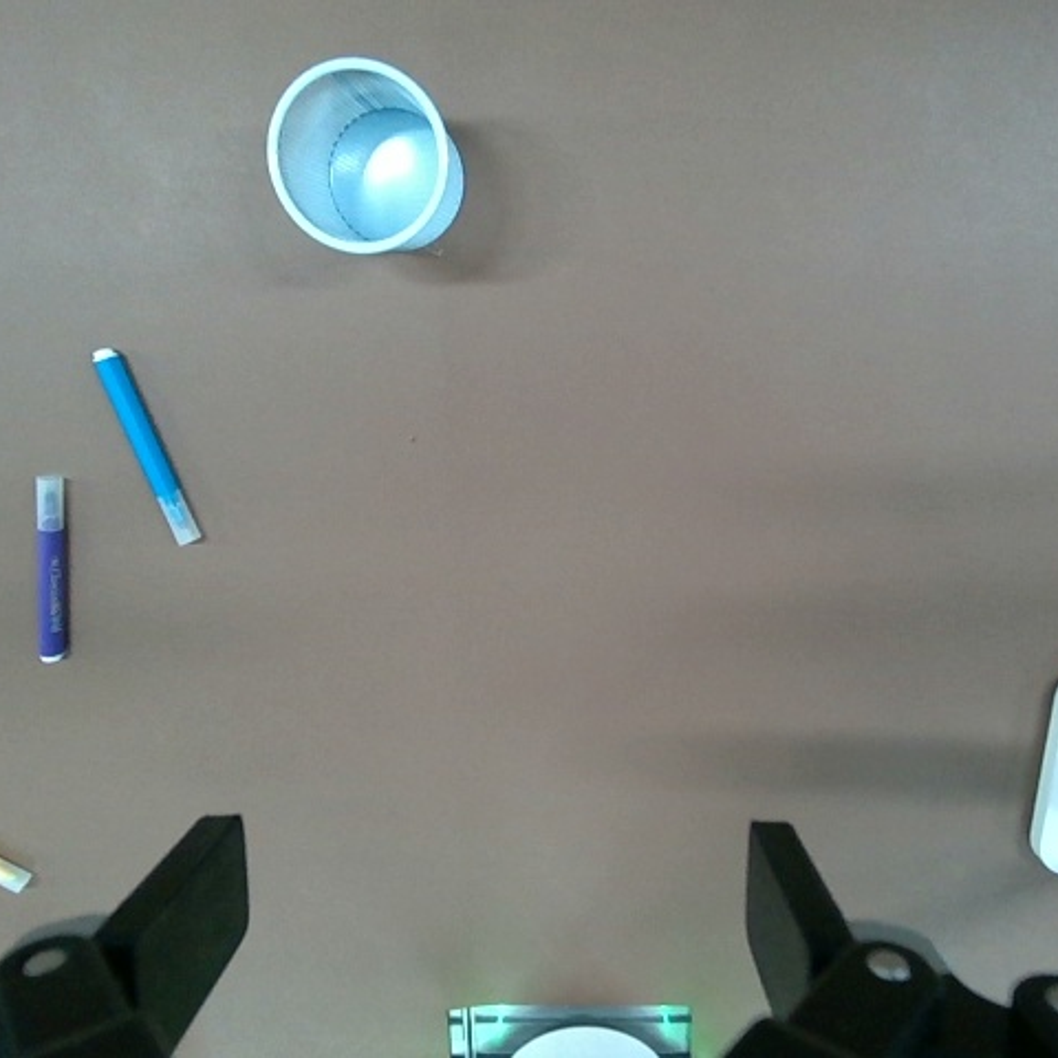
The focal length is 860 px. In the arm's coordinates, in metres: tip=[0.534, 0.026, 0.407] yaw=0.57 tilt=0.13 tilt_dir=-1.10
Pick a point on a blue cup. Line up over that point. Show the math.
Blue cup: pixel (364, 159)
Where the gripper would land: (547, 470)
Gap right in the picture ≈ -0.103 m
Gap up in the picture ≈ 0.187 m
Picture right, in the arm's axes = (cos(yaw), sin(yaw)) = (cos(0.57), sin(0.57)) = (0.842, 0.540)
Picture up, in the arm's axes = (-sin(yaw), cos(yaw)) = (-0.540, 0.842)
Move = gap right × picture right + gap up × picture up = -0.103 × (0.842, 0.540) + 0.187 × (-0.540, 0.842) = (-0.188, 0.102) m
Target = tip + move = (0.534, 0.026) + (-0.188, 0.102) = (0.346, 0.128) m
Distance to move = √((-0.188)² + 0.102²) = 0.214 m
Lined up to begin with (within 0.02 m)? 0.214 ≥ 0.02, so no
